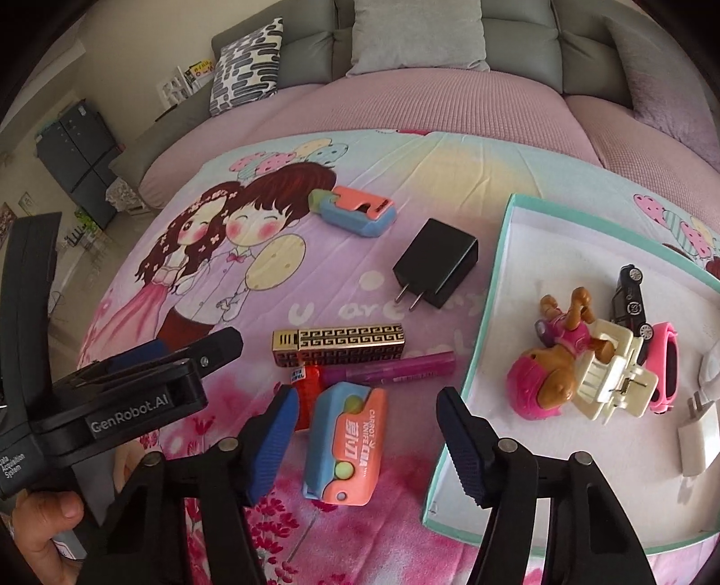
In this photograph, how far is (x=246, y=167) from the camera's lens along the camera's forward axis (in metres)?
0.363

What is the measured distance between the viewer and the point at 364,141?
1.057 ft

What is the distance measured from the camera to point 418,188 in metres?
0.248

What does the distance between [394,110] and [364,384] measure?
0.462 m

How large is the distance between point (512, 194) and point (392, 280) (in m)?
0.119

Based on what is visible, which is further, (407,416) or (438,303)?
(438,303)

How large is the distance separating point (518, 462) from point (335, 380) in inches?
4.61

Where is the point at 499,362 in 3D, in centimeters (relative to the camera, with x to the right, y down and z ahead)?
(8.3, 2.8, 15.6)

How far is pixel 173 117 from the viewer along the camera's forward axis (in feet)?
2.769

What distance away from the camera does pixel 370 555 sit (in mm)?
118

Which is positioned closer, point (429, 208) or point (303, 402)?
point (303, 402)

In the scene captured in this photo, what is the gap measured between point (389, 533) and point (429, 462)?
0.050 meters

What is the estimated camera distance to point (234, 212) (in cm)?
30.4

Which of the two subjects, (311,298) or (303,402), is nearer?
(303,402)

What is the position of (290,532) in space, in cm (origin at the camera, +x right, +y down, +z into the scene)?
(-4.8, 13.7, 13.3)

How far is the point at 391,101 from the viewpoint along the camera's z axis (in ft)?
1.318

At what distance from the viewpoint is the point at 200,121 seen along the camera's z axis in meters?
0.904

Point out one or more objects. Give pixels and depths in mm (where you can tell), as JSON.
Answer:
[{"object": "gold patterned case", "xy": [342, 344], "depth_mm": 160}, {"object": "black charger", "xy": [434, 265], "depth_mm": 176}, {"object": "blue-and-orange carrot-knife toy", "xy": [347, 441], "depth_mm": 137}, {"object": "teal-rimmed tray", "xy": [491, 315]}, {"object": "red tube", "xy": [311, 387], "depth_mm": 163}, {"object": "black toy car", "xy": [630, 297]}]
